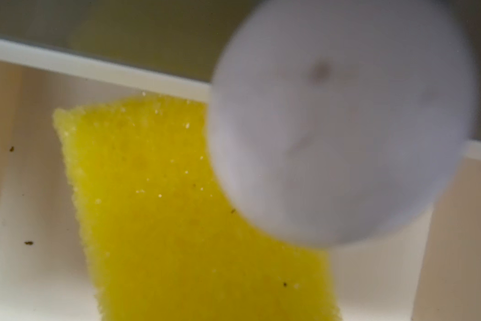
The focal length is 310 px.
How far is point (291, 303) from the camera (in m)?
0.09
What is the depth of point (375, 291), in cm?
13.9
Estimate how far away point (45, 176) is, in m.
0.13
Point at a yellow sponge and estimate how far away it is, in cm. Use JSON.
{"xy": [219, 307], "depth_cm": 9.1}
